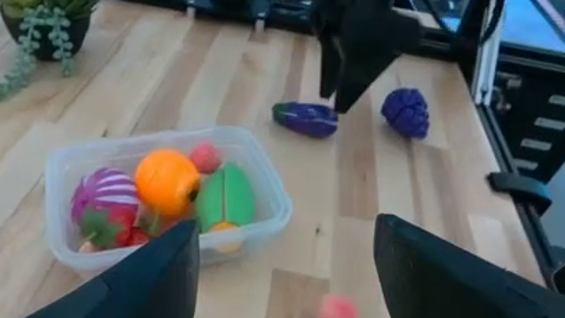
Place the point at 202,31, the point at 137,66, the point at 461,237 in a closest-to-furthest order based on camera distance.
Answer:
1. the point at 461,237
2. the point at 137,66
3. the point at 202,31

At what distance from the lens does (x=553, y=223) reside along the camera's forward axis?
5.753ft

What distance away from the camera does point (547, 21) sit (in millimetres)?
2477

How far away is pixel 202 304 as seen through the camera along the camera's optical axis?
1.072ft

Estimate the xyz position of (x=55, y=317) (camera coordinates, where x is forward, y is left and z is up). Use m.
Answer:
(0.059, 0.031, -0.021)

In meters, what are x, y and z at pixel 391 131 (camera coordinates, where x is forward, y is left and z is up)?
(0.542, -0.126, 0.032)

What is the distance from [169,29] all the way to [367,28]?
1.237 feet

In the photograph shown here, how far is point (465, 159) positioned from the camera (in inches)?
20.70

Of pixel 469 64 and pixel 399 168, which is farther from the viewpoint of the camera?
pixel 469 64

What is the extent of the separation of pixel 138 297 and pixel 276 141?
1.404ft

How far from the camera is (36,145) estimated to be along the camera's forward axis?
1.374ft

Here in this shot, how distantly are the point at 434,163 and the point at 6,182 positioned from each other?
0.429 meters

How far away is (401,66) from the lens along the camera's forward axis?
26.65 inches

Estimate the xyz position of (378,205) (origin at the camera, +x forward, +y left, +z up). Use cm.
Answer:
(44.1, -9.1, -4.5)

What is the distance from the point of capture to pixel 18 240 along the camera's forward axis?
33.6cm

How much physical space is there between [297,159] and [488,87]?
0.324 meters

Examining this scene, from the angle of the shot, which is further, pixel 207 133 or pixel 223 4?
pixel 223 4

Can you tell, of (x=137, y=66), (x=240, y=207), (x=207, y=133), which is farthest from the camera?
(x=137, y=66)

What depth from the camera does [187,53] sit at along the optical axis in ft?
1.979

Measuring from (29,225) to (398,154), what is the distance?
37.3cm

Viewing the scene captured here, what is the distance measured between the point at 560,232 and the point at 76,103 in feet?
5.821

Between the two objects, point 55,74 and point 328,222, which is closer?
point 328,222

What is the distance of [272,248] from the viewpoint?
0.379m
